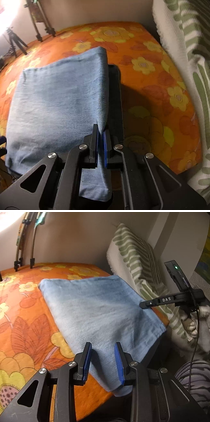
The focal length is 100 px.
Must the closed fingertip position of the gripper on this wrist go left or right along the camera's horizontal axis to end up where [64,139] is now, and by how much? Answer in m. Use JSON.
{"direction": "left", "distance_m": 0.046}

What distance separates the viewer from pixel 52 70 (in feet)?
0.550

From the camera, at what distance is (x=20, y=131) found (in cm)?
12.2

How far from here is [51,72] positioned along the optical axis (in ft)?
0.546

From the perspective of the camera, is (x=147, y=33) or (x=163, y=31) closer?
(x=163, y=31)

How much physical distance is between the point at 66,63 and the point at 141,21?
498 mm

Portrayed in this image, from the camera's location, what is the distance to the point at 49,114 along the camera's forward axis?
0.438ft

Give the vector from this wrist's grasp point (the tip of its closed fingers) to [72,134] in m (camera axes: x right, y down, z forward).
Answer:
(-0.035, 0.004, -0.015)

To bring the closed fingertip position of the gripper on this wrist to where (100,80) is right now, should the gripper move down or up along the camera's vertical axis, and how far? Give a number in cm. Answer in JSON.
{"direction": "up", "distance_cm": 6.5}

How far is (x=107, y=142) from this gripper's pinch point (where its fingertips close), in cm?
4.9

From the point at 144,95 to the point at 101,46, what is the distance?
204 millimetres

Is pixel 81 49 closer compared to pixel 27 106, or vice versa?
pixel 27 106

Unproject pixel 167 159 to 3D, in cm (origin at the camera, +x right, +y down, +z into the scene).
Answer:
(11.4, 9.8, 13.3)

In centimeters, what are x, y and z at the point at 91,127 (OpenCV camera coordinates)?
(-1.7, 2.8, 11.7)

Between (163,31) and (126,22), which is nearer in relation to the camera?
(163,31)

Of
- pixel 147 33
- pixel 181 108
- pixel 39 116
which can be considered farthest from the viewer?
pixel 147 33

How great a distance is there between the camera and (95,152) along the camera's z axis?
0.237 feet

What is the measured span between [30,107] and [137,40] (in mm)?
365

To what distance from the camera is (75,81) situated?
147mm

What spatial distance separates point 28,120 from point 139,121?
19.7cm

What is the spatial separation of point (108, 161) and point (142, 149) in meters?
0.109

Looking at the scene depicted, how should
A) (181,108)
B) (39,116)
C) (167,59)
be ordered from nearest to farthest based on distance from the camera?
1. (39,116)
2. (181,108)
3. (167,59)

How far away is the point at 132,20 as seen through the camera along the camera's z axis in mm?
368

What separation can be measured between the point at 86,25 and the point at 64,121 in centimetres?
48.9

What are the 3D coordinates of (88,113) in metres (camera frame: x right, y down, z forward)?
(-0.021, 0.011, 0.124)

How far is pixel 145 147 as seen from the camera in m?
0.149

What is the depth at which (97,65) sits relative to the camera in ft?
0.454
